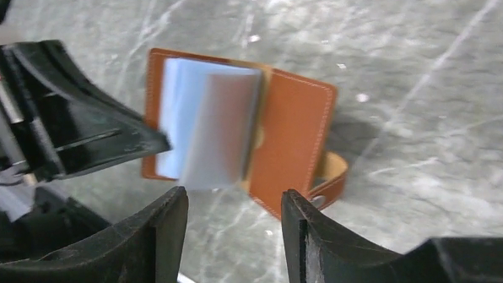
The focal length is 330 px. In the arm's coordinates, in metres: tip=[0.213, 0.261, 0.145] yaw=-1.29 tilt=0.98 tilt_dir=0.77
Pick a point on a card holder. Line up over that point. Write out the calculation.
Card holder: pixel (288, 158)
Where the gripper would land: (315, 173)
Gap right in the picture ≈ -0.022 m
Gap up in the picture ≈ 0.008 m
Picture right, in the arm's axes = (cos(yaw), sin(yaw)) = (cos(-1.29), sin(-1.29)) = (0.277, -0.961)
Picture up, in the arm's axes = (-sin(yaw), cos(yaw)) = (0.961, 0.277)
Move = gap right × picture right + gap up × picture up = -0.022 × (0.277, -0.961) + 0.008 × (0.961, 0.277) = (0.002, 0.023) m
Goal = tip + move = (0.213, 0.261) + (0.002, 0.023) = (0.215, 0.284) m
Length of the move = √(0.002² + 0.023²) = 0.023 m
Lined up before moving (within 0.02 m)? 0.023 ≥ 0.02, so no
